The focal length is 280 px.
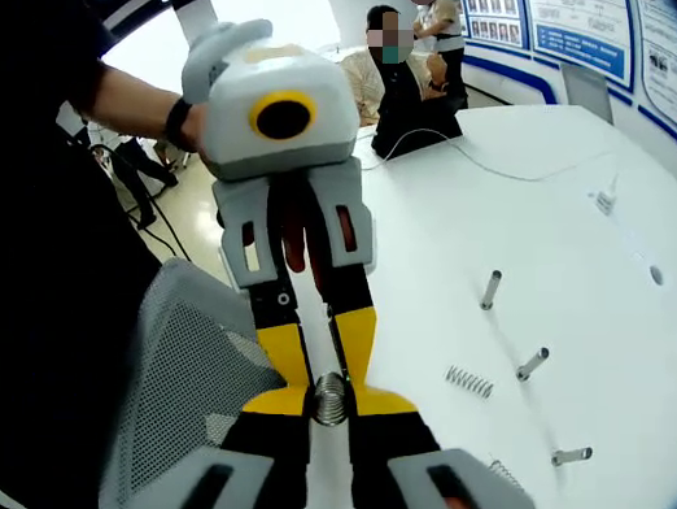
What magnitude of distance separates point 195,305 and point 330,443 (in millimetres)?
201

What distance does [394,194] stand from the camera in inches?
18.54

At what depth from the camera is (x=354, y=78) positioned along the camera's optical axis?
93.5 cm

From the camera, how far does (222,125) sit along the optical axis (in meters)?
0.10

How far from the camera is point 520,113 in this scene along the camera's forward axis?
62.7 centimetres

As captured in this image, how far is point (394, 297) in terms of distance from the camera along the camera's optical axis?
0.33m

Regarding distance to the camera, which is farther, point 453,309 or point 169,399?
point 453,309

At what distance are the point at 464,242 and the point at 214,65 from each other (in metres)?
0.36

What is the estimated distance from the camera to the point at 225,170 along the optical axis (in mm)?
125

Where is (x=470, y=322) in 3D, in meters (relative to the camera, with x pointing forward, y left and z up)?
(0.280, -0.151, -0.077)

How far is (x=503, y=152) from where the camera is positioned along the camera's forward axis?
19.47 inches

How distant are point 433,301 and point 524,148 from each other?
0.47 m

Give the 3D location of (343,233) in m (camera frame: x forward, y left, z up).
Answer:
(0.141, -0.002, 0.011)

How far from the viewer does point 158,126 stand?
0.20m

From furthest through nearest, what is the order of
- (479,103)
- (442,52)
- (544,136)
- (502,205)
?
(479,103), (442,52), (544,136), (502,205)

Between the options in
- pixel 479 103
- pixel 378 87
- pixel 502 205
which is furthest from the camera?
pixel 479 103

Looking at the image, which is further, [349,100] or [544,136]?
[544,136]

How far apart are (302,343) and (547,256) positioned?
0.36 m

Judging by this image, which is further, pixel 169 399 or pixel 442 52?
pixel 442 52

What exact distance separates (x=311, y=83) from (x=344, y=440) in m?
0.28

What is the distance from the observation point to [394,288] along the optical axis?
0.34 m

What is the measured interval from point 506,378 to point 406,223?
26.6 cm

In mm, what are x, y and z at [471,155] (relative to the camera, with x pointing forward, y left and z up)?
(508, -285, 212)
